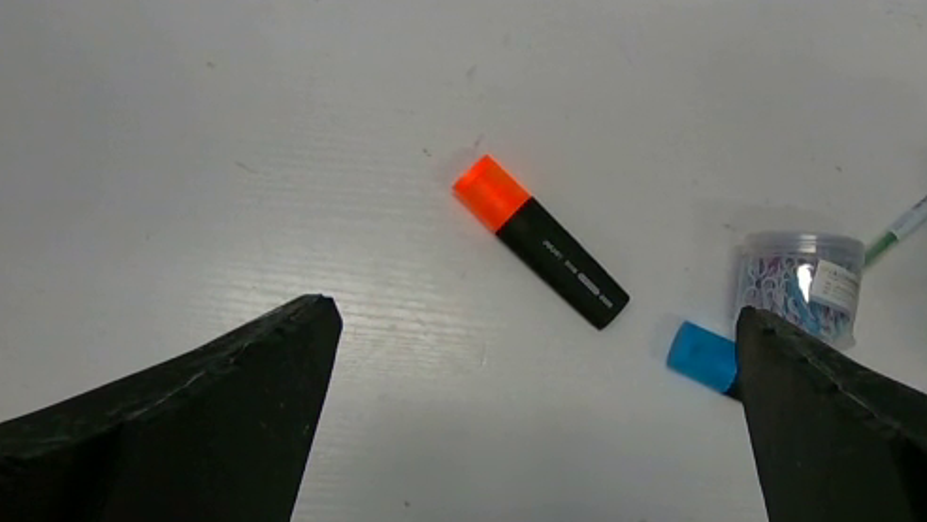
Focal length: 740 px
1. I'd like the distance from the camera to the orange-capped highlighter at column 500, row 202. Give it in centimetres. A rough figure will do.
36 cm.
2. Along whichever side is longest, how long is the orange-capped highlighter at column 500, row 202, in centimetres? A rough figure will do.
10 cm.
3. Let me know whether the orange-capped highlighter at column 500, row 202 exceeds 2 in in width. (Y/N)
N.
